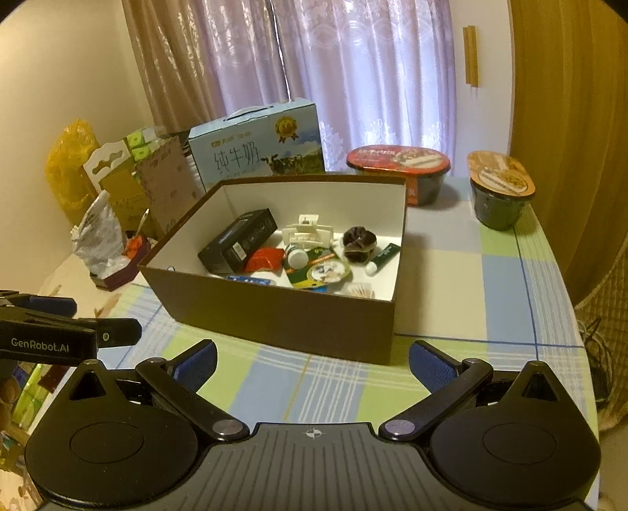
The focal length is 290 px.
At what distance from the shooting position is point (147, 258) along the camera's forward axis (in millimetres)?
368

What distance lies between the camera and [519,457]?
39 millimetres

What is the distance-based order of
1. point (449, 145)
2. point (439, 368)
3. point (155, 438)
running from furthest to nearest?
point (449, 145) > point (439, 368) > point (155, 438)

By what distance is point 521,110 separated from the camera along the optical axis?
17.68 inches

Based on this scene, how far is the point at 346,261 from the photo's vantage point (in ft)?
1.500

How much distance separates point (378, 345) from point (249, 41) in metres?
1.579

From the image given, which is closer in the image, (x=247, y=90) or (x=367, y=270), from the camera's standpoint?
(x=367, y=270)

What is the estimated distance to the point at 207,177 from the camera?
0.563 metres

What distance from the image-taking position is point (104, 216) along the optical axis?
98.7cm

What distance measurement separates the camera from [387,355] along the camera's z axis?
30.7 cm

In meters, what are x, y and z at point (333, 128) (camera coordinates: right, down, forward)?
(0.109, -0.747, 1.413)

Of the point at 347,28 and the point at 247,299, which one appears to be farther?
the point at 347,28

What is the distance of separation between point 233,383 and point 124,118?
192.1cm

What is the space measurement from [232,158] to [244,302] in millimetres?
367

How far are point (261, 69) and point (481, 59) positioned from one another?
3.548 ft

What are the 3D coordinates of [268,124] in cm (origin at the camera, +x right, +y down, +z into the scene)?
(-8.9, -29.6, 53.6)

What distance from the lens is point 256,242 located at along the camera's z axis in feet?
1.572

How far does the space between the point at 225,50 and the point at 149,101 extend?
0.665m

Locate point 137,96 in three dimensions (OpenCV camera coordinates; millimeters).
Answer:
(-1182, -1175, 1455)

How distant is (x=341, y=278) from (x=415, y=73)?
48.18 inches

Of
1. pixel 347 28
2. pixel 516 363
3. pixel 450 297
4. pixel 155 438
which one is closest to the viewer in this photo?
pixel 155 438

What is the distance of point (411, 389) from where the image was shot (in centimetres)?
29.5

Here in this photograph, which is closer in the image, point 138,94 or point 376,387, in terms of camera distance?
point 376,387
